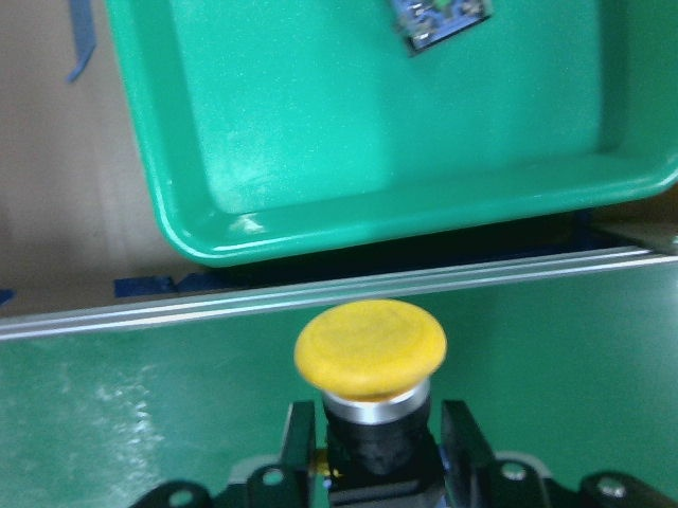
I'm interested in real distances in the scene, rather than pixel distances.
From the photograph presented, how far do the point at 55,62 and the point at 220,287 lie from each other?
5.18 inches

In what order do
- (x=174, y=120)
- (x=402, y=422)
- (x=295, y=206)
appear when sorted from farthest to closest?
(x=295, y=206) > (x=174, y=120) > (x=402, y=422)

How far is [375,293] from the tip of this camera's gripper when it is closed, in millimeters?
55

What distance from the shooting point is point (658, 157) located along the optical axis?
0.229m

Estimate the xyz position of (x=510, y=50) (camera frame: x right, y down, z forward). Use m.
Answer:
(0.081, -0.098, 0.235)

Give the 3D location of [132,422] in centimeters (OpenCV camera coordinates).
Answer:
(-8.5, 6.9, 20.2)

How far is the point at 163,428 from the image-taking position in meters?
0.203

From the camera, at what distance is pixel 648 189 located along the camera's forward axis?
0.225 metres

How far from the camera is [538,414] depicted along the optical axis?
21.1 centimetres

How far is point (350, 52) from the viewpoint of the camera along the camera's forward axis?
233 millimetres

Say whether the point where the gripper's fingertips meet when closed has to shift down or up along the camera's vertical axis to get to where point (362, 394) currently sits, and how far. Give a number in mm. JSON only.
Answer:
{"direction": "up", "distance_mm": 22}

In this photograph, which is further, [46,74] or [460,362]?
[46,74]

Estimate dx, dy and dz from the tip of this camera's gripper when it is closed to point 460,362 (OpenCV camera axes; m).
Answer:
(0.038, -0.013, 0.044)

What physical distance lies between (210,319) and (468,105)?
0.158 metres

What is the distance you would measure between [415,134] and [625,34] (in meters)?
0.109

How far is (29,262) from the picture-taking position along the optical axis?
9.90 inches

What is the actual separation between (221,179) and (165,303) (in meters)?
0.072

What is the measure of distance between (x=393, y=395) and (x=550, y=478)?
0.129ft

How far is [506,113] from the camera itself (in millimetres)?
243

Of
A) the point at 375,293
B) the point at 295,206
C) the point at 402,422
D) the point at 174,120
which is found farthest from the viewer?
the point at 295,206

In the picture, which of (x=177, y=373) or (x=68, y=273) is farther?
(x=68, y=273)

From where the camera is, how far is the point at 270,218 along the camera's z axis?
0.244 metres

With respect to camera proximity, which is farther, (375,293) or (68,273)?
(68,273)

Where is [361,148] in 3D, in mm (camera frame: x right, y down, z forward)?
(10, -52, 244)

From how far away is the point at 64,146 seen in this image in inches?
9.42

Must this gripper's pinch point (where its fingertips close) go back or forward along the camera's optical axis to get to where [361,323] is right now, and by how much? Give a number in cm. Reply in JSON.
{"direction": "back", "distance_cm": 1.8}

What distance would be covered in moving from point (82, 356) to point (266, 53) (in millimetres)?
155
